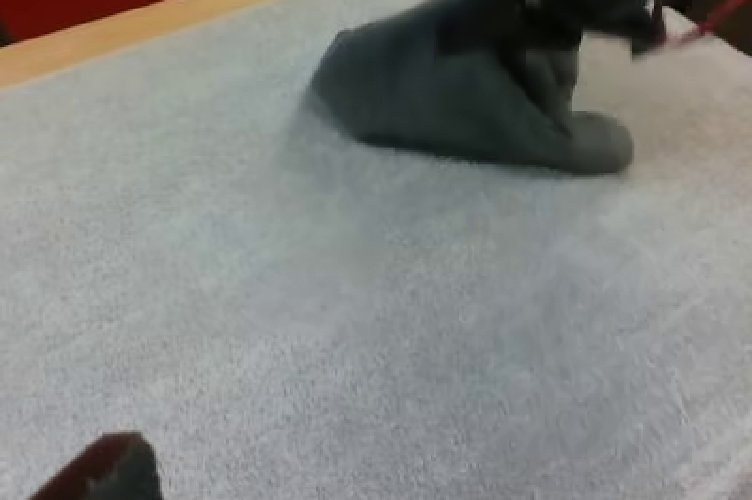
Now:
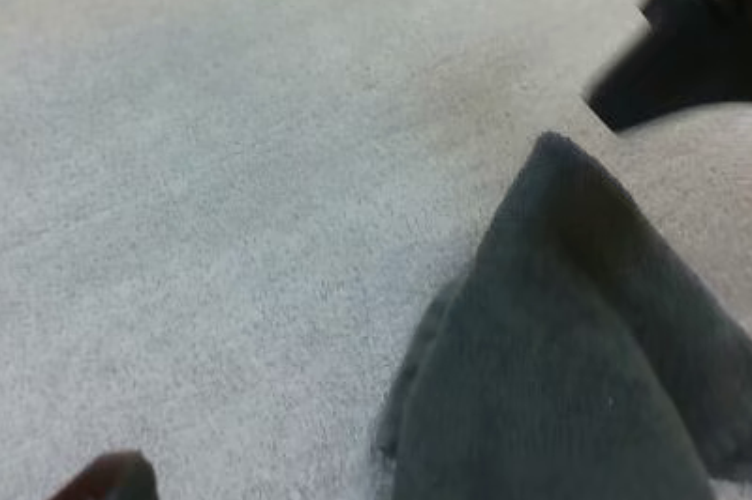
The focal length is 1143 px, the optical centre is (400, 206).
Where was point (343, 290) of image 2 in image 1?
[372, 379]
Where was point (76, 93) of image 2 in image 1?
[106, 195]
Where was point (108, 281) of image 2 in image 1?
[141, 380]
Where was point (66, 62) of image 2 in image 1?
[96, 166]
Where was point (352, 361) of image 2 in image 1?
[384, 451]
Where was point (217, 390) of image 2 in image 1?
[251, 485]
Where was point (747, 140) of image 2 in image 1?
out of view
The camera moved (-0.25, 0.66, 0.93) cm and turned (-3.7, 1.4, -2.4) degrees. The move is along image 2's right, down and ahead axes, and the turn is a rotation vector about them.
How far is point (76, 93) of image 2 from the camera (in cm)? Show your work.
In image 1: (106, 195)
Lens distortion: small
With the camera's turn undone = (106, 195) rotated by (3.7, -1.4, 2.4) degrees = (77, 108)
Shift in y = 108 - 93 = 15 px
Pixels from centre = 108 - 206 = -98 px
Depth = (focal length * move down - pixels from centre * move ahead) / shift = (1143 * 0.66 - (-98) * 0.93) / 15 = (754.38 - (-91.14)) / 15 = 845.52 / 15 = 56.4 cm
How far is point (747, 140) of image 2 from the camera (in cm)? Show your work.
In image 1: out of view, so can't triangulate
Estimated depth: about 61.8 cm
